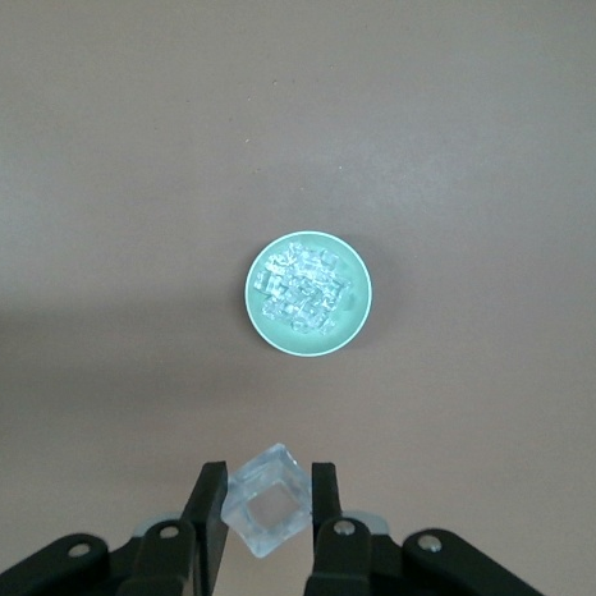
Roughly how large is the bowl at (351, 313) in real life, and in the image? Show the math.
Real size ≈ 13.7 cm
Opposite edges: (263, 337), (352, 249)
Size in pixels = √((352 − 263)² + (337 − 249)²) = 125 px
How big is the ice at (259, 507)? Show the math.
Real size ≈ 2.9 cm
Opposite edges: (233, 528), (305, 473)
Size in pixels = √((305 − 233)² + (528 − 473)²) = 91 px
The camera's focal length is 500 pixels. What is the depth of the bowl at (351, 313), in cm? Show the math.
Distance = focal length × real size / size in pixels = 500 × 13.7 / 125 = 54.8 cm
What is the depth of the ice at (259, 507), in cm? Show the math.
Distance = focal length × real size / size in pixels = 500 × 2.9 / 91 = 15.9 cm
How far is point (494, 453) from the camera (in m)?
0.612
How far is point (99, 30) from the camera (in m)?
0.535
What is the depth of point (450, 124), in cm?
55.1
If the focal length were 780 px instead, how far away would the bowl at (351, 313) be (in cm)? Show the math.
Distance = focal length × real size / size in pixels = 780 × 13.7 / 125 = 85.5 cm
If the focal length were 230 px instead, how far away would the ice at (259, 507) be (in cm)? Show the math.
Distance = focal length × real size / size in pixels = 230 × 2.9 / 91 = 7.3 cm
